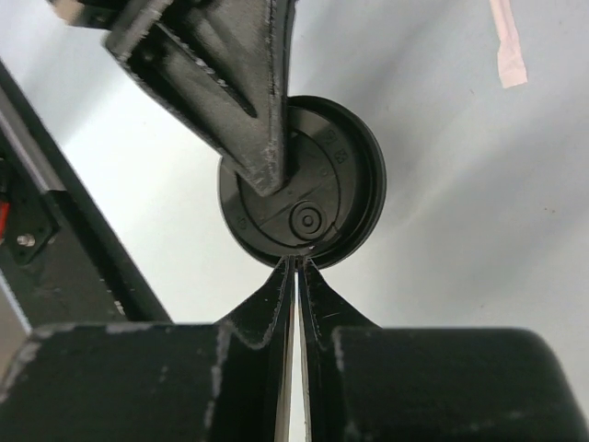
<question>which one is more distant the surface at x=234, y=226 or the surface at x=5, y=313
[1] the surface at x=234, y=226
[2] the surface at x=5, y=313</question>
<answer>2</answer>
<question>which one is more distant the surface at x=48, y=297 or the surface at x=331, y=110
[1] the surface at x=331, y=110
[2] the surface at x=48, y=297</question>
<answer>2</answer>
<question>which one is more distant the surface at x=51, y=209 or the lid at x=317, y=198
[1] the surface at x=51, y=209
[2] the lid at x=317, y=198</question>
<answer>1</answer>
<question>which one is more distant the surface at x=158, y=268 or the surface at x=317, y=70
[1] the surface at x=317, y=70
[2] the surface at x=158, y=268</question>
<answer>2</answer>
